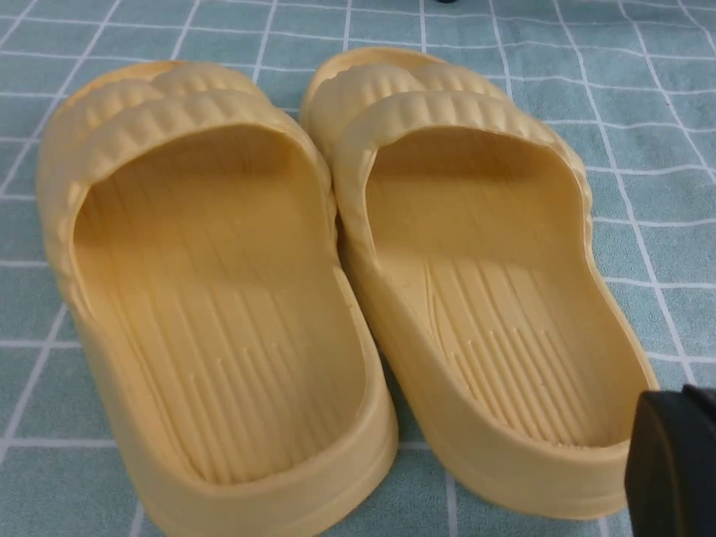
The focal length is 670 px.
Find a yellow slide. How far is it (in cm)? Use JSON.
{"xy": [186, 200], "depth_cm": 27.6}
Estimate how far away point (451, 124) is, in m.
0.239
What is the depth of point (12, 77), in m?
0.359
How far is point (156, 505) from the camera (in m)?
0.190
